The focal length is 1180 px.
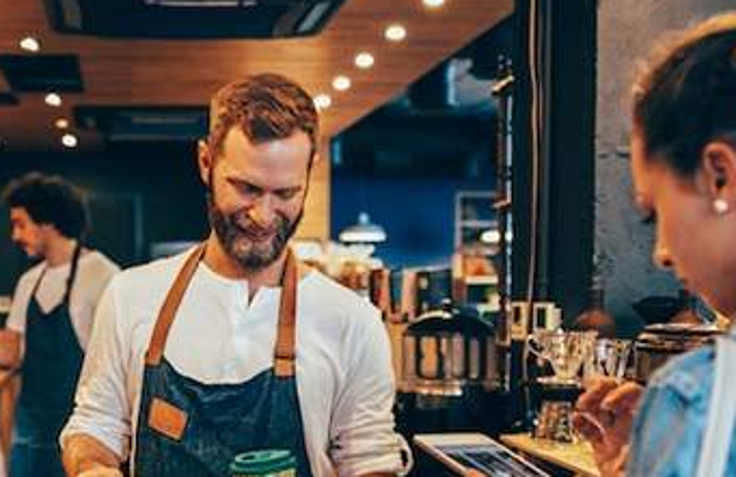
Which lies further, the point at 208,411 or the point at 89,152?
the point at 89,152

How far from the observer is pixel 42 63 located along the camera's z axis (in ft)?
23.9

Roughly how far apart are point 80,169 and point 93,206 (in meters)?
0.44

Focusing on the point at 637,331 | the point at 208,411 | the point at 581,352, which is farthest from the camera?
the point at 637,331

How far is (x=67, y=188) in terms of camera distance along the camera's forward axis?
204 inches

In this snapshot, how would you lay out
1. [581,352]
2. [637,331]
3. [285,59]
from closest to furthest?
[581,352]
[637,331]
[285,59]

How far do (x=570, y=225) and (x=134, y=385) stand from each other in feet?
6.42

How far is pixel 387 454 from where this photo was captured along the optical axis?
2.49 m

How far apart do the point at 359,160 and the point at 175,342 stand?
14529mm

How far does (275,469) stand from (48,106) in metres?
7.85

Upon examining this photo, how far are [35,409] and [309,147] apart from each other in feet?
9.15

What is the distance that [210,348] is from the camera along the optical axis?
2.45 metres

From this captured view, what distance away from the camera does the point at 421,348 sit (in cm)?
386

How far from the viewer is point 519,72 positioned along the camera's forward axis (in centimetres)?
451

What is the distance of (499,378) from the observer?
4.11 m

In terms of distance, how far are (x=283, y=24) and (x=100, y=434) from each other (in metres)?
3.10

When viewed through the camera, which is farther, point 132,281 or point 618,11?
point 618,11

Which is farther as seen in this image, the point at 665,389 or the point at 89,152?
the point at 89,152

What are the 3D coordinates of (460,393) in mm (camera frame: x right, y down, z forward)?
(291, 495, 3773)

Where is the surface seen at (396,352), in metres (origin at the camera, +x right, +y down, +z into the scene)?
(0.10, 0.42, 4.36)

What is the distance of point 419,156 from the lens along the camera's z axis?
56.4 feet

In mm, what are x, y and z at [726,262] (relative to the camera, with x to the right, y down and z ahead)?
(324, 24, 1125)

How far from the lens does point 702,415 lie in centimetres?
97
